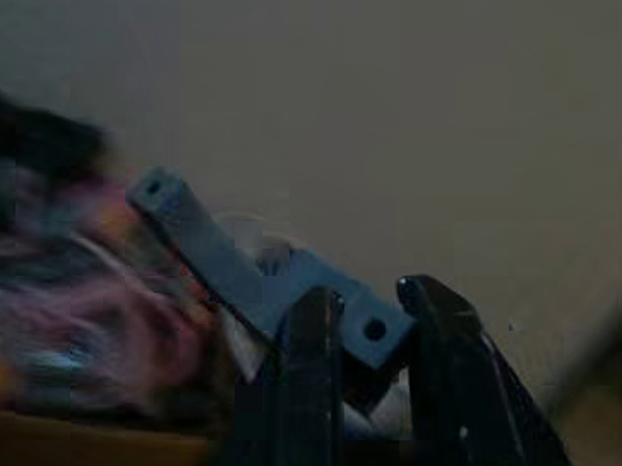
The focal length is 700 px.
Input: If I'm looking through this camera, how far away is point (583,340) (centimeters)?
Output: Roughly 90.3 cm.
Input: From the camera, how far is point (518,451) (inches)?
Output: It's about 3.0 in away.
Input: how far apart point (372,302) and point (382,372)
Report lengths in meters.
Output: approx 0.011 m
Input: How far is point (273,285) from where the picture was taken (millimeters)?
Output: Depth: 115 mm.
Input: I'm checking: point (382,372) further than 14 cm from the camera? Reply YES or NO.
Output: NO
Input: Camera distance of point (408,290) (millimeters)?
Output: Roughly 110 mm from the viewpoint.
